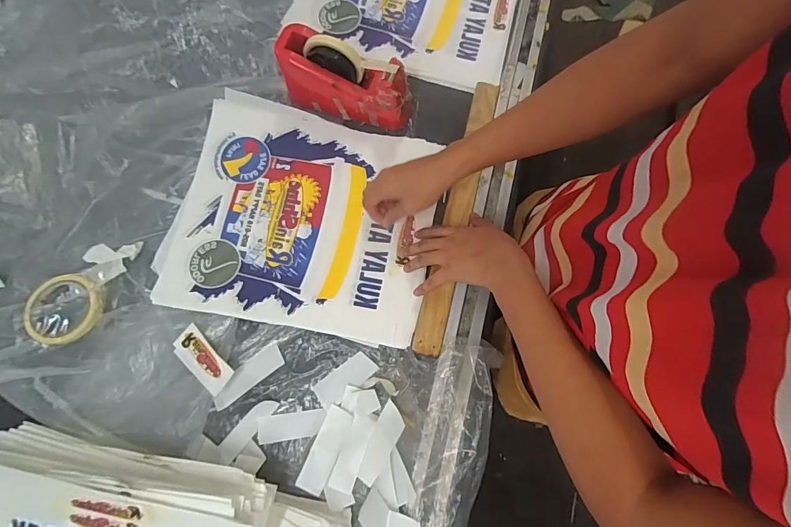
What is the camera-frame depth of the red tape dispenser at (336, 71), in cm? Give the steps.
Edge pixels: (275, 55), (412, 112)
Physical span across the view ≈ 22.6 cm
Apparent span = √((412 - 275)² + (112 - 55)²) = 148 px
Focal length ≈ 400 px
Depth = focal length × physical span / apparent span = 400 × 22.6 / 148 = 61.1 cm
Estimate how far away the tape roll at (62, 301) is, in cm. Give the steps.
Edge pixels: (23, 310), (104, 310)
Physical span across the view ≈ 11.5 cm
Apparent span = 104 - 23 = 81 px
Depth = focal length × physical span / apparent span = 400 × 11.5 / 81 = 56.8 cm
